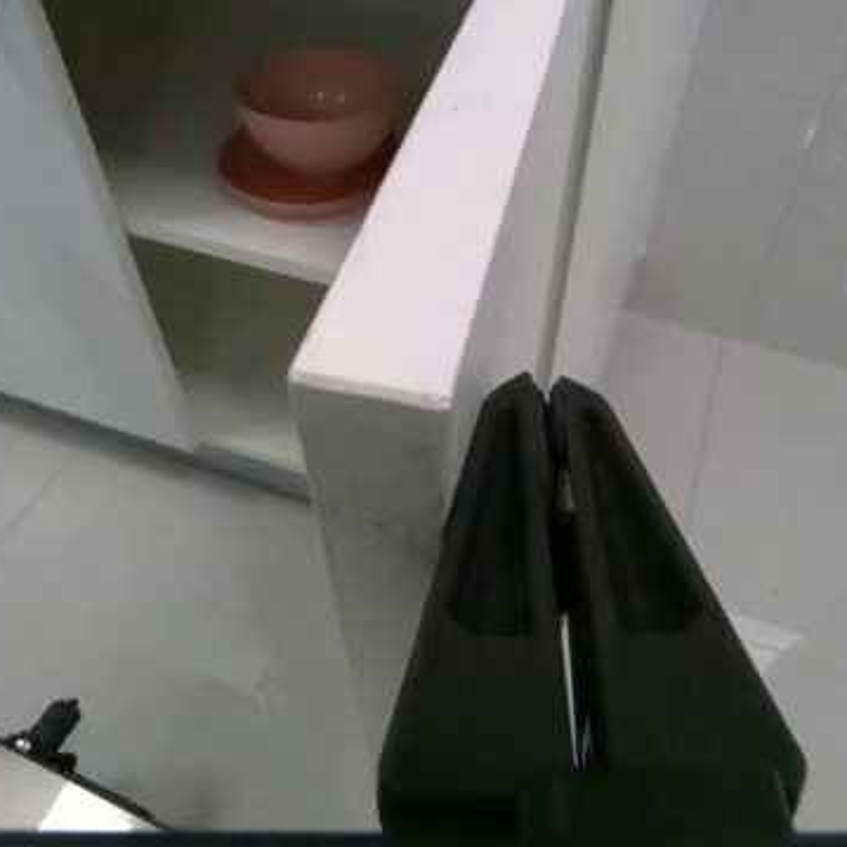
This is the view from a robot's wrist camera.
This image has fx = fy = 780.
Before I do anything, I need to know how wide the pink bowl at 314,102 is. I need it in centimetres. Around 12.7 cm
Along the viewing direction, how far away is the pink bowl at 314,102, in centimetres? Around 71.8 cm
